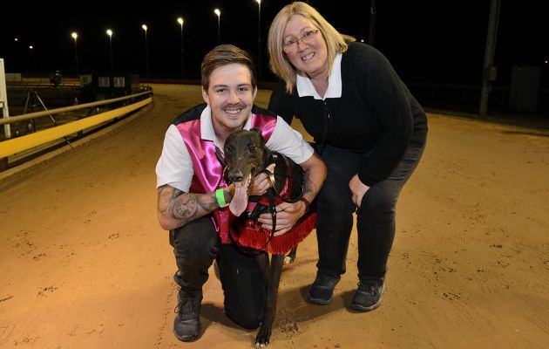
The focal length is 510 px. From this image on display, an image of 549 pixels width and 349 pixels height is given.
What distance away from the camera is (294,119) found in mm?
13148

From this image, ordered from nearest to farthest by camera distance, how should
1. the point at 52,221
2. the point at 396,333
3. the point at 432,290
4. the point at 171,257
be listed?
the point at 396,333
the point at 432,290
the point at 171,257
the point at 52,221

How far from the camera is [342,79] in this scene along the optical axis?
2.86 meters

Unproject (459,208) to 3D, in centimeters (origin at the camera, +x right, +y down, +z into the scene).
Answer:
(176, 32, 489)

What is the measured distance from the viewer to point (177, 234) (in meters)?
2.66

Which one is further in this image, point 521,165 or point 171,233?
point 521,165

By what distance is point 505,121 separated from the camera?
12586 millimetres

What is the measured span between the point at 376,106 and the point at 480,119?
11.5 meters

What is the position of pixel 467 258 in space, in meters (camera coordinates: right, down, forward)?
(1.38, 0.60, 3.67)

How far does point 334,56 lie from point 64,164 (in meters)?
5.69

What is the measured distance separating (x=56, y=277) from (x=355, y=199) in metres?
2.01

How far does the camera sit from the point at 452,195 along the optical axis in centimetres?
534

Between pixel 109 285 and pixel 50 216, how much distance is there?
1889 mm

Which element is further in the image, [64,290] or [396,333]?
[64,290]

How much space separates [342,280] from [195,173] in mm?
1311

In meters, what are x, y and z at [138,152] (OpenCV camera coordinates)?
(-2.24, -0.37, 8.49)

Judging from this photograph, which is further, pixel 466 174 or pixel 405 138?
pixel 466 174

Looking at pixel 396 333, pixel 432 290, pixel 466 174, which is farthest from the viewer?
pixel 466 174

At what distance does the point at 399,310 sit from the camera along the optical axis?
295cm

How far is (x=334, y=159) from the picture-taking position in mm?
3176

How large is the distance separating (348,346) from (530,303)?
1191mm

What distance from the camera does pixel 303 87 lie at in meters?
2.99

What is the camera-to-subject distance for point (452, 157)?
24.9 feet
